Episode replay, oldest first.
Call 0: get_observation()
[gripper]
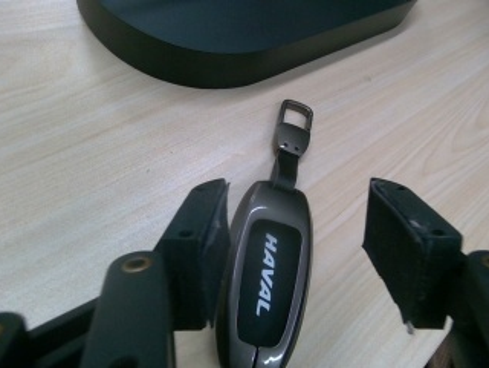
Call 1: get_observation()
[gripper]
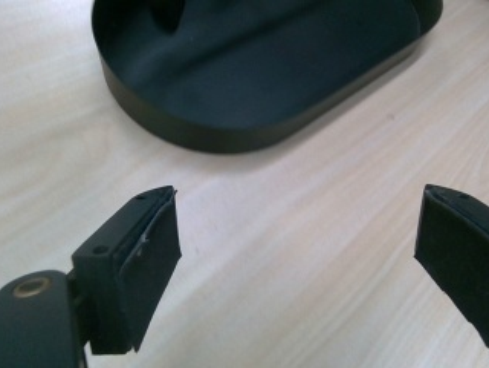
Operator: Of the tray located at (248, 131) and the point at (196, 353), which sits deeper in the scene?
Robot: tray located at (248, 131)
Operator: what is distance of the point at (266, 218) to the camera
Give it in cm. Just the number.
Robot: 19.2
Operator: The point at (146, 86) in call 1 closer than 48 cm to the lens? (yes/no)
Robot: Yes
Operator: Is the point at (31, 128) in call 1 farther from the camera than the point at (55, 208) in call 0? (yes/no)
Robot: Yes
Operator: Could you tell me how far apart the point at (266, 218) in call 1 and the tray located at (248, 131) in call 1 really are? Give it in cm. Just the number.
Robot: 5.1
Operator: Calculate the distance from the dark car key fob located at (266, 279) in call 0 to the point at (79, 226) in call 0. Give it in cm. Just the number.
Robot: 8.7
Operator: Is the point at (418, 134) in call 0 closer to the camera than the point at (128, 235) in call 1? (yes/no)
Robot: No
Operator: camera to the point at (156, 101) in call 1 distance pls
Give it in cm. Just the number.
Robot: 21.1
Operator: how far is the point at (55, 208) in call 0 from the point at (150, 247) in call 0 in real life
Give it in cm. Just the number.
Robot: 4.6
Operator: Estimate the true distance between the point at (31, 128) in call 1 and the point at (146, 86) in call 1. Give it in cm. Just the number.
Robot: 6.8
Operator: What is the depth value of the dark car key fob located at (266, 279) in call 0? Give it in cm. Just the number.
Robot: 14.5
